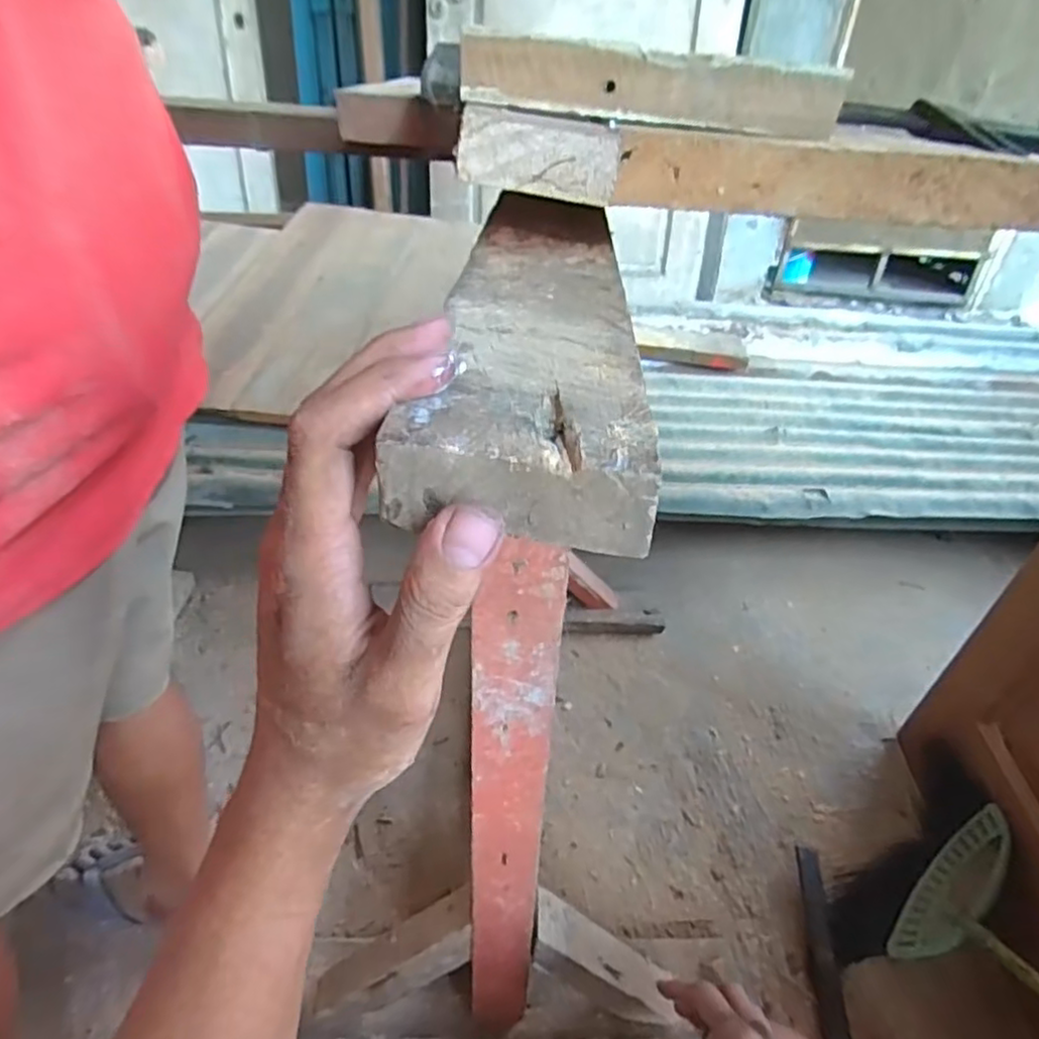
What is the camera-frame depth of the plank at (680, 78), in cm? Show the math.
Edge pixels: (461, 64), (842, 106)
True size across the view ≈ 19.6 cm
Size in pixels = √((842 - 461)² + (106 - 64)²) = 383 px
Focal length ≈ 670 px
Depth = focal length × true size / size in pixels = 670 × 19.6 / 383 = 34.3 cm
